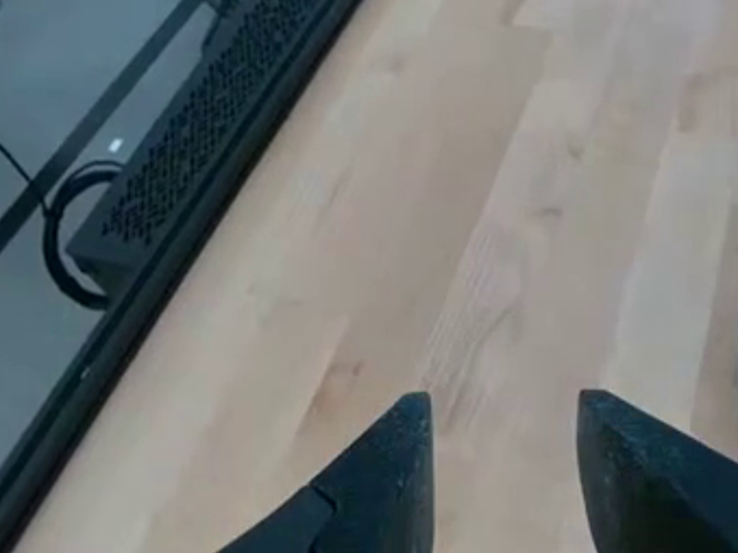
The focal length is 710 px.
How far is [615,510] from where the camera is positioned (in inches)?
3.37

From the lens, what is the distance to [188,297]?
1.447 ft

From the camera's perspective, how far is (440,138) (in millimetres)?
474

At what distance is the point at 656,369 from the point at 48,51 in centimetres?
223.9

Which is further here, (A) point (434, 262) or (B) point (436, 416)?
(A) point (434, 262)

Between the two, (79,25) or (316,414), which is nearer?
(316,414)

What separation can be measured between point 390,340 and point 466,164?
13.5cm

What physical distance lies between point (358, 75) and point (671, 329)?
11.54 inches

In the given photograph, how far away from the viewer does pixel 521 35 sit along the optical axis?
0.514 m

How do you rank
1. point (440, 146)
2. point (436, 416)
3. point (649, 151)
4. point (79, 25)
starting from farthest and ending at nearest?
point (79, 25) → point (440, 146) → point (649, 151) → point (436, 416)

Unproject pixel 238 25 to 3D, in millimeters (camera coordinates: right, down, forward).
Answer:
(-187, -365, 1053)

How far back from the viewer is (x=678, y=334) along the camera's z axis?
360 millimetres

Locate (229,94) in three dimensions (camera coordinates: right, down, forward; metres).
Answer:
(-0.184, -0.243, 0.969)

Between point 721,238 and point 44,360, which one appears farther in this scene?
point 44,360

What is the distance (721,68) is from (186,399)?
1.324ft

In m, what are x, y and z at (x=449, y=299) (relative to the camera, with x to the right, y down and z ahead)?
(0.047, 0.013, 0.402)

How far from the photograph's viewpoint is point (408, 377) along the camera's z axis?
1.246ft

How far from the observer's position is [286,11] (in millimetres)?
1043

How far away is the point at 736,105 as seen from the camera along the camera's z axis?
1.438 feet

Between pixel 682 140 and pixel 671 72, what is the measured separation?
2.49 inches

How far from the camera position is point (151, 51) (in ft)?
6.825

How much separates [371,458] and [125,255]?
81.9 centimetres

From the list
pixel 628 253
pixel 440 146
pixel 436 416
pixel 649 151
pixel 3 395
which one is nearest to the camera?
pixel 436 416
